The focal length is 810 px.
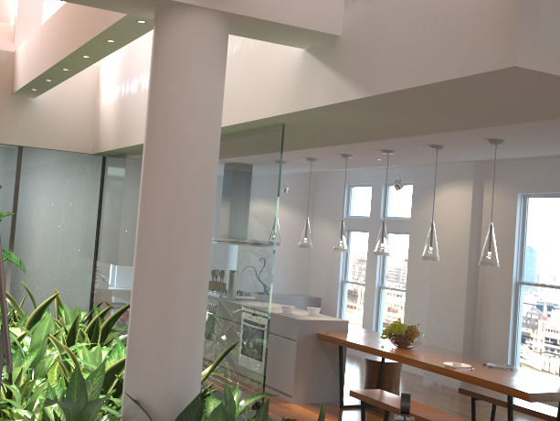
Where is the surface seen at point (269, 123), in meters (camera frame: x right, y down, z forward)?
(-0.06, -0.49, 4.50)

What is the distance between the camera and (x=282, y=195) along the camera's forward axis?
42.4 ft

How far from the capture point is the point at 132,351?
338 cm

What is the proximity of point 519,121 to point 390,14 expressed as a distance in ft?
2.93

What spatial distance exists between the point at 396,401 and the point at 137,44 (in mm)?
3562

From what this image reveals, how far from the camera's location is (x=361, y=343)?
7608 millimetres

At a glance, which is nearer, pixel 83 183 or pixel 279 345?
pixel 83 183

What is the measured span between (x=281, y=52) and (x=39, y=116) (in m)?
3.74

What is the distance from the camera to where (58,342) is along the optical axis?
5155 mm

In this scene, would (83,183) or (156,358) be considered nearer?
(156,358)

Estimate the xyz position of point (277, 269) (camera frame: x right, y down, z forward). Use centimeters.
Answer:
(-4, 93, 1289)

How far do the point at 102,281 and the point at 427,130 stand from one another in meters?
3.97

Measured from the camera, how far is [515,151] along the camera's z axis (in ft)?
23.0

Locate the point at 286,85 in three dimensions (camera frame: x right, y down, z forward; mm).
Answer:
(32, -638, 4131)

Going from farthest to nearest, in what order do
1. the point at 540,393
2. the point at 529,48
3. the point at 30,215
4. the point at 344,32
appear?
1. the point at 30,215
2. the point at 540,393
3. the point at 344,32
4. the point at 529,48

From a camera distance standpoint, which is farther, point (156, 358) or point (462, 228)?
point (462, 228)

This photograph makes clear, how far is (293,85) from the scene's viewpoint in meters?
4.06

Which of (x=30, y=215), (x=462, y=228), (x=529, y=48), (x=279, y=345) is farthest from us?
(x=462, y=228)

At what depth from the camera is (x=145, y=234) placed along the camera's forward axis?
11.1 feet

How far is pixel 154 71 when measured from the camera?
3.43m

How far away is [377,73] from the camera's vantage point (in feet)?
11.2

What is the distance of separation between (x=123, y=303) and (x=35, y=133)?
180cm

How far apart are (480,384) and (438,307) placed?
3989 millimetres
